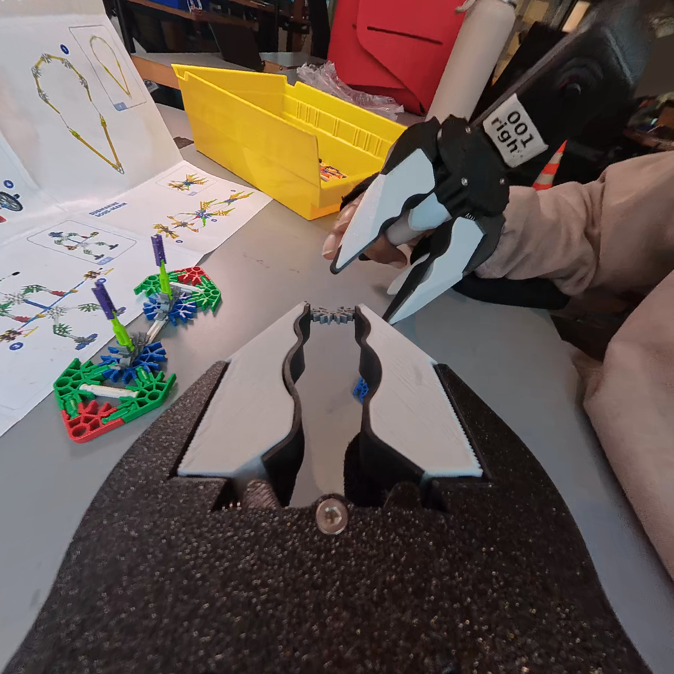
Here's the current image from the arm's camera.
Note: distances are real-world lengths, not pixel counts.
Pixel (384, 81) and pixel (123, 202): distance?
749 mm
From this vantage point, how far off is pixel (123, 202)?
327 mm
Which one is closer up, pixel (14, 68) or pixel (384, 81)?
pixel (14, 68)
